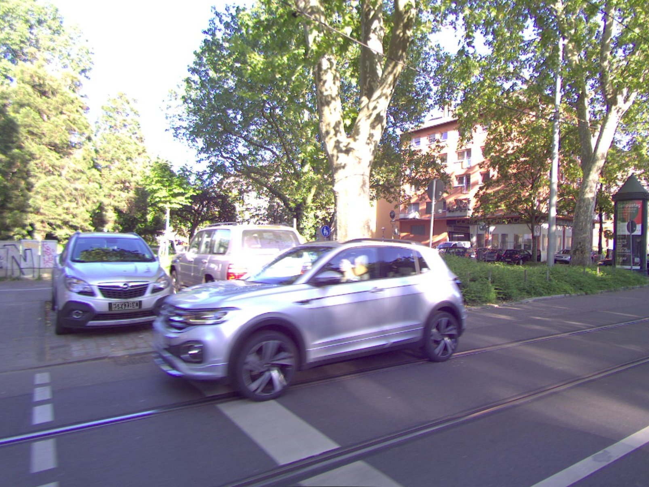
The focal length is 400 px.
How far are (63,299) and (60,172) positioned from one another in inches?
1298

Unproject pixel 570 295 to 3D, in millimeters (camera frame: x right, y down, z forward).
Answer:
(8197, 1665, 13064)

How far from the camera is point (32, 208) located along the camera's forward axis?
102ft

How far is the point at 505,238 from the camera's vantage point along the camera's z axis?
4281cm

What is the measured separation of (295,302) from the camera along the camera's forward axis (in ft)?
13.1

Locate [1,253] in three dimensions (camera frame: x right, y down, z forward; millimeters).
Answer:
(-9985, 301, 12603)

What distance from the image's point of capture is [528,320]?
26.4 feet

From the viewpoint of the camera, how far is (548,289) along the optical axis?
44.7 feet

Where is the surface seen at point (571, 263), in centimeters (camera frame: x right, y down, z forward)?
(1112, 86, 1773)

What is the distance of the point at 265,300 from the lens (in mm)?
3965

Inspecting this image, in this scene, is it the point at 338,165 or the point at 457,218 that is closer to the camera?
the point at 338,165

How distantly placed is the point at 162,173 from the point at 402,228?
128 ft

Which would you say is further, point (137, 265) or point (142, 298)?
point (137, 265)

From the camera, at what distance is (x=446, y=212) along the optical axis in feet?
156

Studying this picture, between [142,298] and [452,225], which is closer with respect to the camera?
[142,298]

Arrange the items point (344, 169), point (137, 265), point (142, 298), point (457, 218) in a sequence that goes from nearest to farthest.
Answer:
point (142, 298), point (137, 265), point (344, 169), point (457, 218)

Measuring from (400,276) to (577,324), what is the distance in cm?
491

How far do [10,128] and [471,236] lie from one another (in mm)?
43900

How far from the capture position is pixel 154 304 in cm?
662

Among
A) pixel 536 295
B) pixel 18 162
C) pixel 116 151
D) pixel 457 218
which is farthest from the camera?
pixel 457 218

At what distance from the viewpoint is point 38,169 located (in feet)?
106

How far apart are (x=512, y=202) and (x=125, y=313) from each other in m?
37.9

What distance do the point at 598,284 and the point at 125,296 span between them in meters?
16.9
